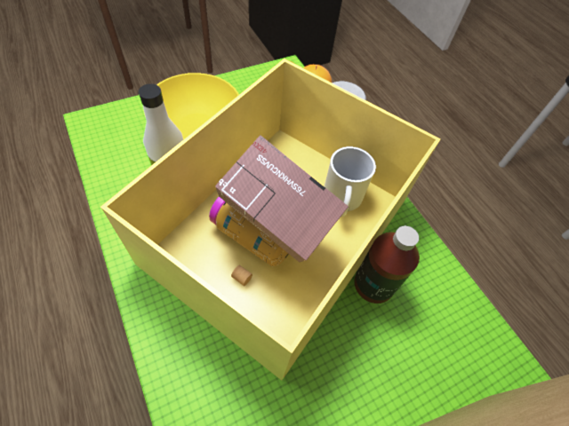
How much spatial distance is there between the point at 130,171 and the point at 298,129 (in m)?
0.336

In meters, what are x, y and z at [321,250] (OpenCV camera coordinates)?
(0.064, 0.065, 0.670)

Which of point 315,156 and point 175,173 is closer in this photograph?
point 175,173

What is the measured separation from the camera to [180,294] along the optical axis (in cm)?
57.1

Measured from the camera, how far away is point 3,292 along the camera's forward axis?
124.1cm

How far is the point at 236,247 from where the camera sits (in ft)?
2.173

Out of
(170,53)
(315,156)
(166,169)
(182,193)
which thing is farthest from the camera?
(170,53)

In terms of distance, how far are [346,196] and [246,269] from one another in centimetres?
20.5

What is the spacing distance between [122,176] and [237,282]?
31.1 centimetres

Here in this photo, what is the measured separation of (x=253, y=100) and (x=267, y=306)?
34.5cm

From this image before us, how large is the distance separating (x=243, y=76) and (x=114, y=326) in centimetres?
85.6

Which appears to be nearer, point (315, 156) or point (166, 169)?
point (166, 169)

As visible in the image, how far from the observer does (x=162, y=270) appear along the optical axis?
0.532 metres

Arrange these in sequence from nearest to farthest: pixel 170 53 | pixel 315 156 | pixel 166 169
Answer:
pixel 166 169 → pixel 315 156 → pixel 170 53

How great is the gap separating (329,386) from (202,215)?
35.1cm

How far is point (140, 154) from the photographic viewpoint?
760 millimetres

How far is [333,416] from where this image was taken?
53.5 centimetres

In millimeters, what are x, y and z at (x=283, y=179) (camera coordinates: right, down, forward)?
(-2, -47, 540)

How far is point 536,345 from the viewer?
126.6 centimetres

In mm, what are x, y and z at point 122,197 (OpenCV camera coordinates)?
(-214, -21, 511)

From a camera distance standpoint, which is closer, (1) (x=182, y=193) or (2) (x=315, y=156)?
(1) (x=182, y=193)

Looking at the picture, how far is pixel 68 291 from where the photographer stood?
125.7cm

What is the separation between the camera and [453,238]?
4.816ft
